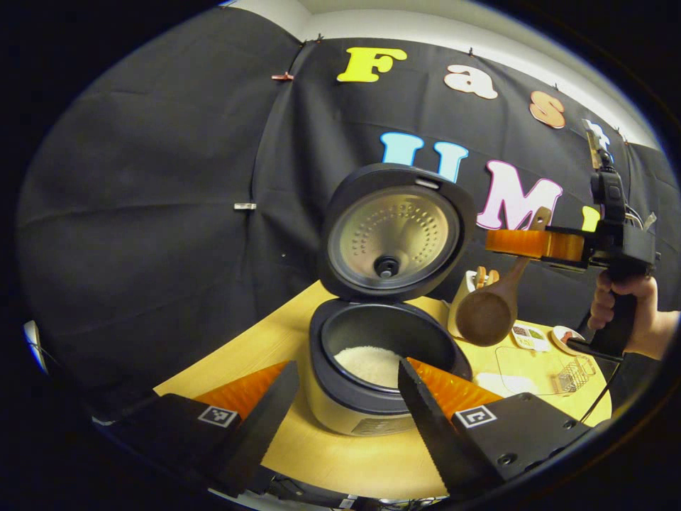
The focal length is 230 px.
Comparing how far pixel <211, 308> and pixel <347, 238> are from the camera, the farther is pixel <211, 308>.
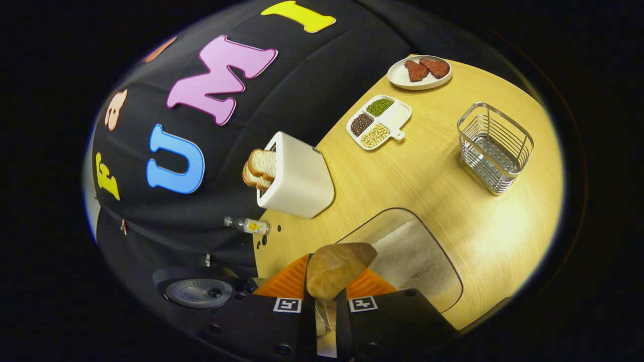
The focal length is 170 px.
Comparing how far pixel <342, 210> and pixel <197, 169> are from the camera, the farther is pixel <197, 169>.
